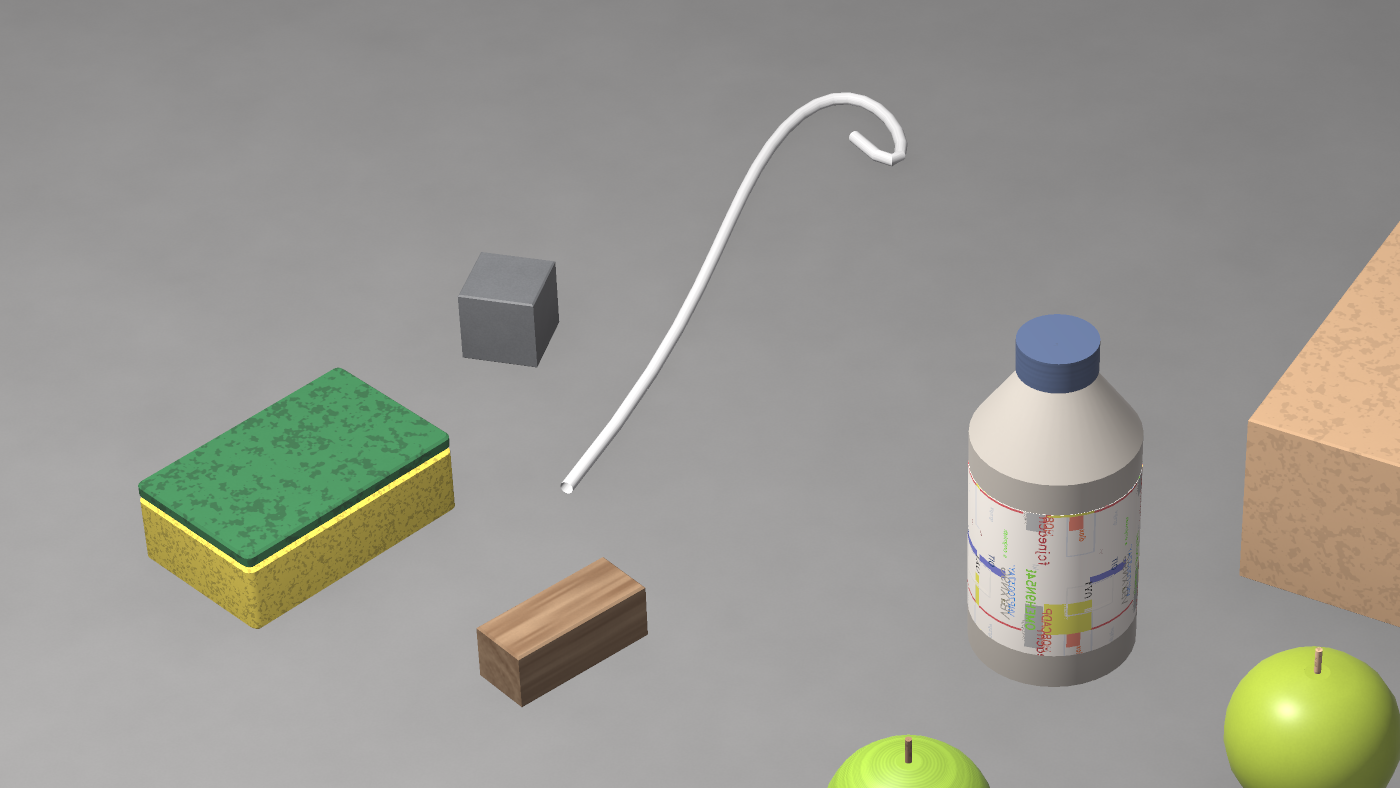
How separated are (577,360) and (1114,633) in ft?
0.939

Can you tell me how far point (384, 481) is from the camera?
1.650m

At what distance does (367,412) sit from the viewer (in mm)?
1681

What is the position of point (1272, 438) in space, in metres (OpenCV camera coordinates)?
(0.211, 0.016, 1.596)

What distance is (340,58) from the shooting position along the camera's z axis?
1953mm

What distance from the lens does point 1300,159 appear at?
1864mm

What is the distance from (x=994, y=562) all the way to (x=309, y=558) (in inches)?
10.34

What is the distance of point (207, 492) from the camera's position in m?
1.644

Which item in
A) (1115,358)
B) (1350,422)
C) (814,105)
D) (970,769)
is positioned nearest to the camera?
(970,769)

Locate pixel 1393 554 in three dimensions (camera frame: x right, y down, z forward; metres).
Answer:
(0.256, 0.059, 1.597)

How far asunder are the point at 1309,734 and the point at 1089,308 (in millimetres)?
328

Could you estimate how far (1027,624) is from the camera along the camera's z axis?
62.19 inches

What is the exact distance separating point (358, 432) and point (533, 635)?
13.0 centimetres

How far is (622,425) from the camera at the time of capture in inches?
67.93

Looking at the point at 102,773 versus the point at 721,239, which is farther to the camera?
the point at 721,239

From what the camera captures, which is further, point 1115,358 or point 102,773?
point 1115,358

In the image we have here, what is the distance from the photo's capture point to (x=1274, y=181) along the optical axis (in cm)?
185.1

